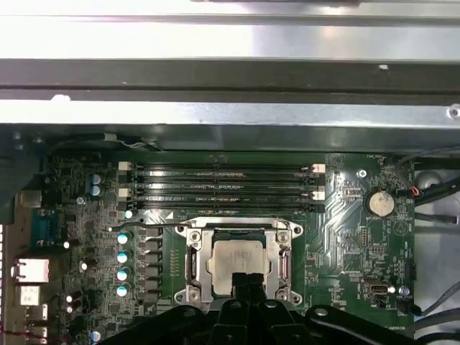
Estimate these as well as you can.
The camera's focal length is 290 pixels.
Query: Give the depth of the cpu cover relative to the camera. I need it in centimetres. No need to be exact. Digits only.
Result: 22
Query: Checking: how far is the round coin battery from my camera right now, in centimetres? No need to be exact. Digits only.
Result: 22
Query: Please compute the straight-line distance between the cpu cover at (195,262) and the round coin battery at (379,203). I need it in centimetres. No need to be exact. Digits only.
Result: 15
